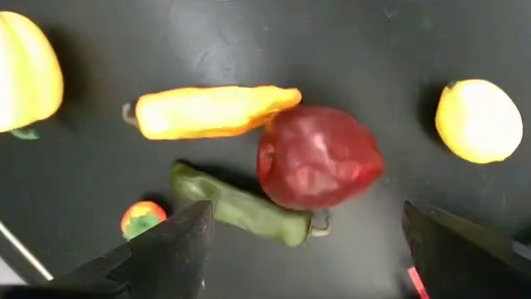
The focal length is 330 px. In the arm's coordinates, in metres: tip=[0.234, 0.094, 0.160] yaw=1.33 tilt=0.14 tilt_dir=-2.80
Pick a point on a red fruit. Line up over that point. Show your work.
Red fruit: at (317, 157)
Going straight down, the gripper lands at: (313, 149)
Gap right in the image ≈ 0.002 m
Gap up in the image ≈ -0.006 m
Image right, in the arm's axes = (cos(yaw), sin(yaw)) = (cos(1.33), sin(1.33)) = (0.238, 0.971)
Image up, in the arm's axes = (-sin(yaw), cos(yaw)) = (-0.971, 0.238)
Move = gap right × image right + gap up × image up = 0.002 × (0.238, 0.971) + (-0.006) × (-0.971, 0.238) = (0.006, 0.001) m
Goal = tip + move = (0.234, 0.094) + (0.006, 0.001) = (0.240, 0.095) m
Length of the move = √(0.006² + 0.001²) = 0.006 m
Lined up before moving (within 0.02 m)? 0.006 < 0.02, so yes
